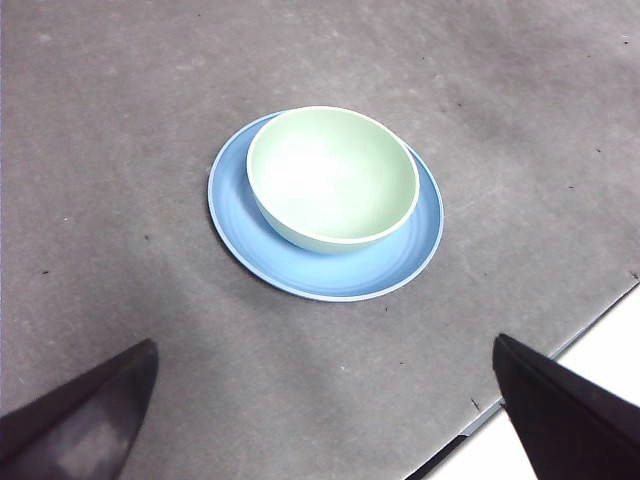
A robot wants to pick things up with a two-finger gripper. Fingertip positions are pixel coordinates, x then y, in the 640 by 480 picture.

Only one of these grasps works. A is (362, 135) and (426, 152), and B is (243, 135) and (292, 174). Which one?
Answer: B

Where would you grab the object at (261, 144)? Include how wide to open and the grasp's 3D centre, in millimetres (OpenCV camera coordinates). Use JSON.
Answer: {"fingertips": [[338, 195], [418, 217]], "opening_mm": 71, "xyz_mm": [44, -29, 388]}

